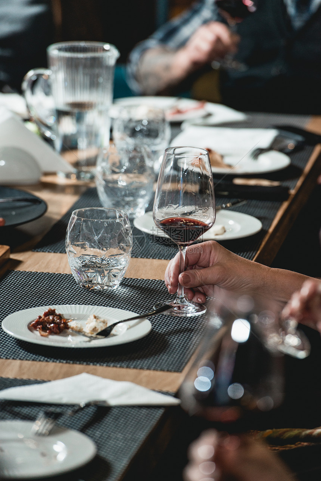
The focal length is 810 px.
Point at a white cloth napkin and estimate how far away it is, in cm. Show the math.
Location: (226, 139)
Endpoints: (174, 139), (273, 139)
Span in pixels = 273 − 174 = 99 px
Actual span ≈ 19.7 cm
Distance = focal length × actual span ÷ span in pixels = 810 × 19.7 ÷ 99 = 161.2 cm
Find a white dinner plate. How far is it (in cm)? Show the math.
Location: (222, 218)
Endpoints: (134, 224), (261, 225)
Span in pixels = √((261 − 134)² + (225 − 224)²) = 127 px
Actual span ≈ 18.5 cm
Distance = focal length × actual span ÷ span in pixels = 810 × 18.5 ÷ 127 = 118.0 cm
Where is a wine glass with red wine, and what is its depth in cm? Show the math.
Location: (184, 209)
Endpoints: (182, 315), (186, 146)
Span in pixels = √((186 − 182)² + (315 − 146)²) = 169 px
Actual span ≈ 20.8 cm
Distance = focal length × actual span ÷ span in pixels = 810 × 20.8 ÷ 169 = 99.7 cm
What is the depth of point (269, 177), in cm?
145.0
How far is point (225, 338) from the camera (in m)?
0.775
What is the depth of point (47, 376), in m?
0.860
